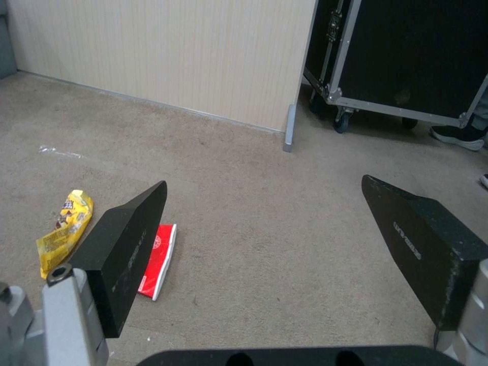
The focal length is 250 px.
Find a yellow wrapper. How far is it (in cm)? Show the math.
Pixel: (63, 229)
Edges: (39, 267), (88, 196)
Span in pixels = sqrt((88 - 39)^2 + (267 - 196)^2) = 86 px
True span: about 18.9 cm
Distance = focal length * true span / span in pixels = 250 * 18.9 / 86 = 54.9 cm
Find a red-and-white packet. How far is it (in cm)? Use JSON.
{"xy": [158, 254], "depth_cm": 57.2}
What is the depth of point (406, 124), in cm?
148.9
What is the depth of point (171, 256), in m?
0.600
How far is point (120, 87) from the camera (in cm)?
110.4
